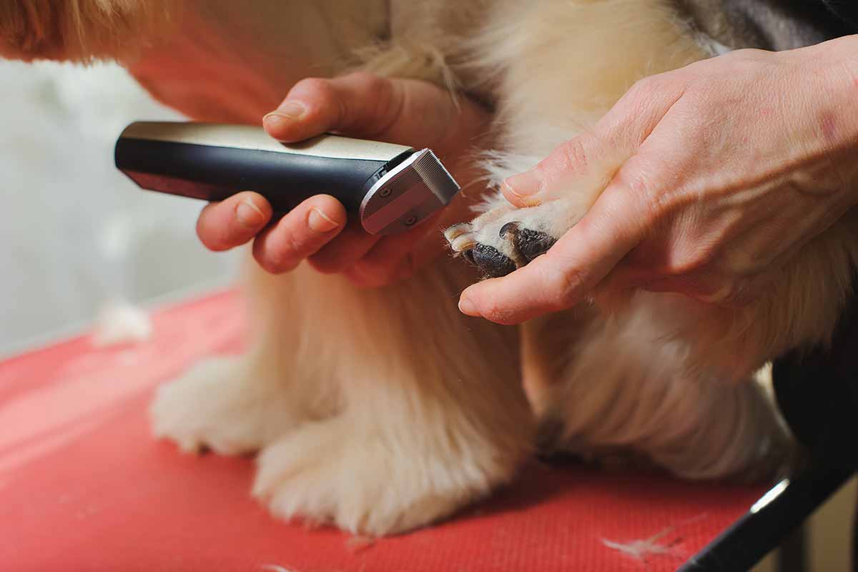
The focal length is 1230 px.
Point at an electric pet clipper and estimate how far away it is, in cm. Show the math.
Position in the image: (288, 171)
Edges: (116, 147), (455, 191)
Span in the image = sqrt((455 - 116)^2 + (191 - 147)^2) = 342 px
Actual span: about 15.0 cm
Depth = focal length * actual span / span in the image = 1230 * 15.0 / 342 = 53.9 cm
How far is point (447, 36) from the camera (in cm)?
61.3
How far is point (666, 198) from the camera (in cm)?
46.3
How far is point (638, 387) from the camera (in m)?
0.655
